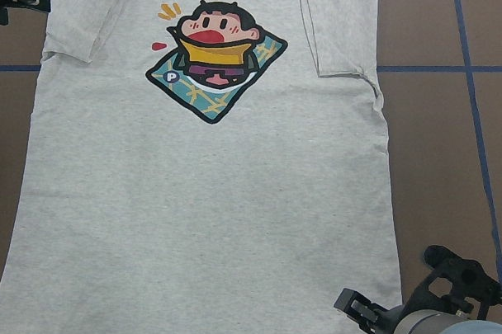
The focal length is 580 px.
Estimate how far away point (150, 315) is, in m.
0.764
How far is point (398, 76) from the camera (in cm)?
89.7
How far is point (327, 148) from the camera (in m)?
0.855
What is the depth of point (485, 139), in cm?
86.2
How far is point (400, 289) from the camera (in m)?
0.782
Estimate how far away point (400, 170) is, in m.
0.845
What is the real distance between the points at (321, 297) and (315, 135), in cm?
23.2
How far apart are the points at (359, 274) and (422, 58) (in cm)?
35.7
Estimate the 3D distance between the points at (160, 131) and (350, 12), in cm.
36.1
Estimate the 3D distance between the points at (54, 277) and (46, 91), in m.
0.278
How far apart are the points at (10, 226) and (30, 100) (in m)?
0.195
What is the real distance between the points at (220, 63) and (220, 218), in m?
0.244
